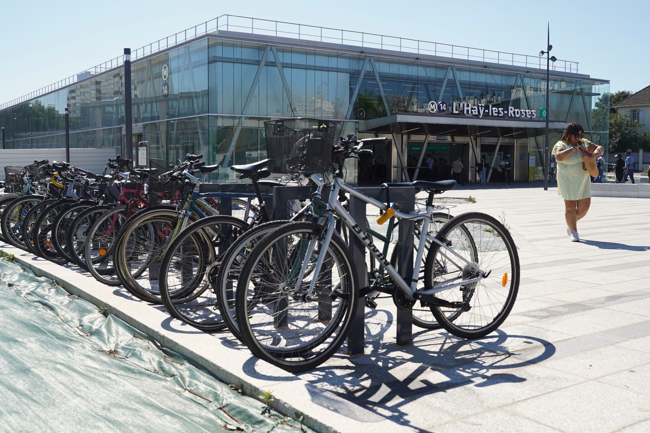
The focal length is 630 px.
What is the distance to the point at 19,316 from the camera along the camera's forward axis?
4796mm

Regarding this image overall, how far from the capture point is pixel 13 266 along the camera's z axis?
24.0ft

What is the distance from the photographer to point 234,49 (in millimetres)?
27831

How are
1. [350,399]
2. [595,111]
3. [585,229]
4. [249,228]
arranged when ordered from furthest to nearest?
1. [595,111]
2. [585,229]
3. [249,228]
4. [350,399]

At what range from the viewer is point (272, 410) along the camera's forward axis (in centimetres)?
304

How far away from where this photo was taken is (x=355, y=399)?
318 cm

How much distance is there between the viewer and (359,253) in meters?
3.82

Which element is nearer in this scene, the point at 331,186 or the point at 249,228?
the point at 331,186

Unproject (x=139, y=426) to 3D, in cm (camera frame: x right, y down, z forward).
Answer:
(-83, 94, 284)

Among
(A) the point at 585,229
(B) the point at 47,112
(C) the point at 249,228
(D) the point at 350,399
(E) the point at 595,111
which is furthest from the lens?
(B) the point at 47,112

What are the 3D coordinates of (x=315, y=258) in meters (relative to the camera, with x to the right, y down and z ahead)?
(-0.06, 0.24, 3.60)

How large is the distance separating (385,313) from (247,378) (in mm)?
2025

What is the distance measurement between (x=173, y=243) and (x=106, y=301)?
3.56ft

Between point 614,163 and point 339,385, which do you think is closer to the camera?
point 339,385

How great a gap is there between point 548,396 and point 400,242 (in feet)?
4.31

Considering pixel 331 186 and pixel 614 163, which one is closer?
pixel 331 186

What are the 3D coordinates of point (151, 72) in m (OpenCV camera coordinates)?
(-8.93, -7.43, 32.36)

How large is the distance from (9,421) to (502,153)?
40005mm

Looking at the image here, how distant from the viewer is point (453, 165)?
34095 mm

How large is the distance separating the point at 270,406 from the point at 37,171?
329 inches

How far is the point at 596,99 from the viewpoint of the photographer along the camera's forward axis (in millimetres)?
41563

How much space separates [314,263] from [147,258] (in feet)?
7.52

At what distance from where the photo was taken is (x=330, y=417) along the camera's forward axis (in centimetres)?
278
